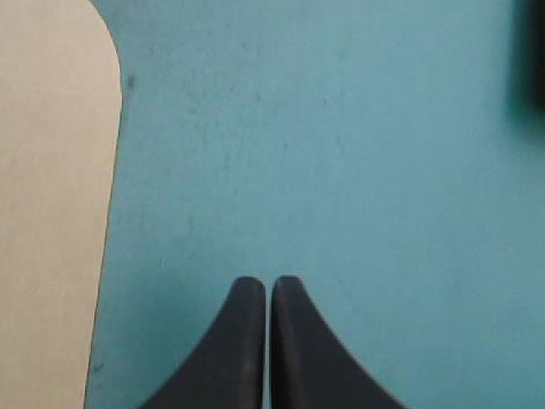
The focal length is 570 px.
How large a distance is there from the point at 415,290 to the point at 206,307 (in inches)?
5.48

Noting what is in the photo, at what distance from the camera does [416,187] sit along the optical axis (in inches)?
15.64

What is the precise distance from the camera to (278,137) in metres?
0.384

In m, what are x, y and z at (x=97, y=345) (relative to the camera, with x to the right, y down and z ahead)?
(-0.104, 0.083, 0.343)

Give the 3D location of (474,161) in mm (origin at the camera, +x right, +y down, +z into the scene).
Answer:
(143, -31, 408)

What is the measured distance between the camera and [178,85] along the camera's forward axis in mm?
376

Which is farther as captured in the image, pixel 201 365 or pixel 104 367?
pixel 104 367

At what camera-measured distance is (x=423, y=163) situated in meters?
0.401

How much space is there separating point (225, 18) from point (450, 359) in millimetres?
273

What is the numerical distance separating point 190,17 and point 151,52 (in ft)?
0.123

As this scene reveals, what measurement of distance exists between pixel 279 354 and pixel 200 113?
11.70 inches

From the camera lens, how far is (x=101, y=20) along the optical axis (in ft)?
1.223

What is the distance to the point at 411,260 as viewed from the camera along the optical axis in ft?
1.274

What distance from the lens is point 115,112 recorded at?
366 millimetres

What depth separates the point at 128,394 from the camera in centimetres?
34.2

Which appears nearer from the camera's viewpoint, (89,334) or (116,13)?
(89,334)

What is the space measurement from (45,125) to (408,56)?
0.256 metres

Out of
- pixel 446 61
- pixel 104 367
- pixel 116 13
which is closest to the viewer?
pixel 104 367

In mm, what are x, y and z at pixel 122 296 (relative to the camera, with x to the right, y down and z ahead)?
(-92, 56, 350)

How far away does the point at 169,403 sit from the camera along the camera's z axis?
0.075 metres

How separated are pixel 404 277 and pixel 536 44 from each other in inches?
8.19

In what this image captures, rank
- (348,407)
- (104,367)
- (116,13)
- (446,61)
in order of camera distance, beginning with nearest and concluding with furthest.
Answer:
(348,407) < (104,367) < (116,13) < (446,61)

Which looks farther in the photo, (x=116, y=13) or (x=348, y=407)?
(x=116, y=13)
